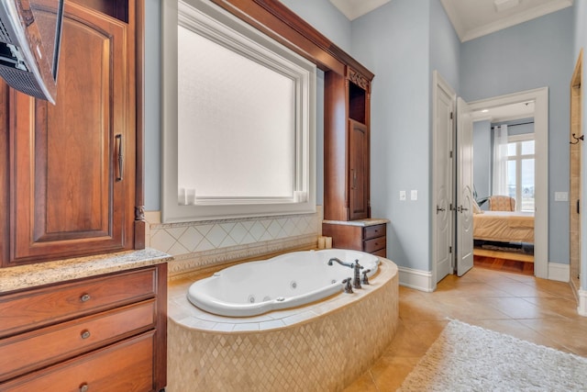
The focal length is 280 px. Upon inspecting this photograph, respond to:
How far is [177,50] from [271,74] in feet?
3.37

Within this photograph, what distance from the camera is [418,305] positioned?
265 centimetres

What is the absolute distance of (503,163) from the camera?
7484 millimetres

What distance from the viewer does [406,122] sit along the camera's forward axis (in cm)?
320

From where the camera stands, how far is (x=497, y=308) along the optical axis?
2.57 metres

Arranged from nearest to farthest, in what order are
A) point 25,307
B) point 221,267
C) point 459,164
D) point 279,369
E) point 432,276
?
point 25,307, point 279,369, point 221,267, point 432,276, point 459,164

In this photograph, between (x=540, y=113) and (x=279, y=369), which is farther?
(x=540, y=113)

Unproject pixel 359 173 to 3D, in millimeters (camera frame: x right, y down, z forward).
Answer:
(788, -275, 3334)

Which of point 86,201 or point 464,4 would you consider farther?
point 464,4

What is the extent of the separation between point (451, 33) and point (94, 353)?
4865 mm

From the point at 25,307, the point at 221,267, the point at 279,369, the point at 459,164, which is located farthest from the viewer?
the point at 459,164

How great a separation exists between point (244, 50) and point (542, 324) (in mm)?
3353

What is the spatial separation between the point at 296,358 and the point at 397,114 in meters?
2.89

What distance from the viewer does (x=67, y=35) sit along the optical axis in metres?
1.25

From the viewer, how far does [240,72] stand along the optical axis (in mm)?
2418

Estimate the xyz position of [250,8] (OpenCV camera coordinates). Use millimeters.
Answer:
(-338, -1484, 2201)

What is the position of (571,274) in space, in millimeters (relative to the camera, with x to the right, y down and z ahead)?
(3218, 912, 3209)

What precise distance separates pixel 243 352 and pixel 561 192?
4188 millimetres

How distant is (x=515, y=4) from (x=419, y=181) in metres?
2.64

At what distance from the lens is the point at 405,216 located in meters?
3.21

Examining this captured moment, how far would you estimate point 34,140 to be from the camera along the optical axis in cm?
116

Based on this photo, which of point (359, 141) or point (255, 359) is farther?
point (359, 141)

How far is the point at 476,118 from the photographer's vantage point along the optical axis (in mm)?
7168
